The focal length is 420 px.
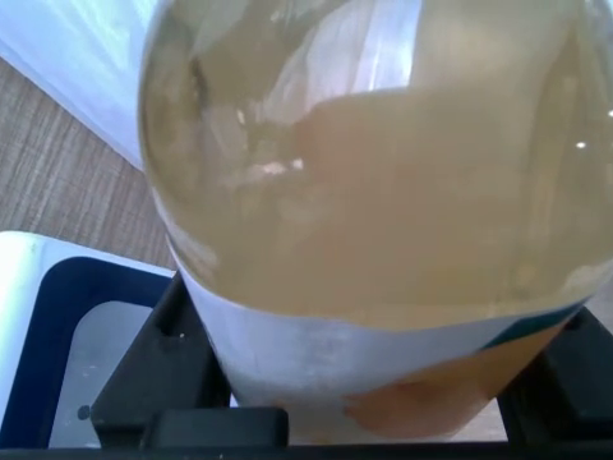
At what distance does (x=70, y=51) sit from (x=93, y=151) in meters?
0.05

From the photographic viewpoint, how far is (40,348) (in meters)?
0.12

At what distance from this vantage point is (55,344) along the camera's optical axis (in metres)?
0.12

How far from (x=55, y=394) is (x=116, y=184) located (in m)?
0.12

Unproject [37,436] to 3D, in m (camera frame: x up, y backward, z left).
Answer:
(-0.055, -0.111, 0.072)

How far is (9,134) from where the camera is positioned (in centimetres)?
16.9

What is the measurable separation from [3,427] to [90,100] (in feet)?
0.43

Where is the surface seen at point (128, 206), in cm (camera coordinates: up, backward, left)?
(1.2, -21.1, 9.0)

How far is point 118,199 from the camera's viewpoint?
0.21 m

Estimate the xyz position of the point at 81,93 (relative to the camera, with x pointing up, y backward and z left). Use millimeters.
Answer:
(58, -178, 96)

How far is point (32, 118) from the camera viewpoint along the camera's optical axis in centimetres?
17.9

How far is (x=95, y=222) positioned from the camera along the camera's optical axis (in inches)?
7.58

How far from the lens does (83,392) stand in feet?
0.41

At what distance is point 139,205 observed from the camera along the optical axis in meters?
0.22

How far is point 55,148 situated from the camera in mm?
185
